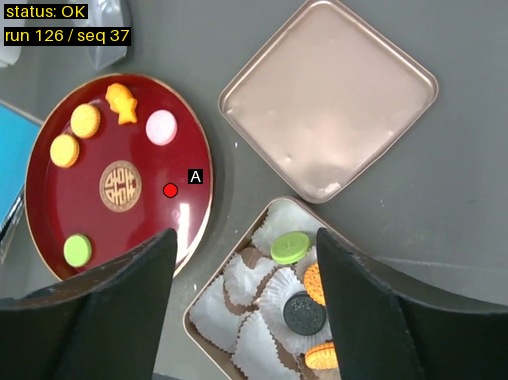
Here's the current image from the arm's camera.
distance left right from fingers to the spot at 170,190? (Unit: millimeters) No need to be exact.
It comes to 105 millimetres left.
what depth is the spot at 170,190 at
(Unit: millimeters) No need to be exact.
I'd estimate 405 millimetres.
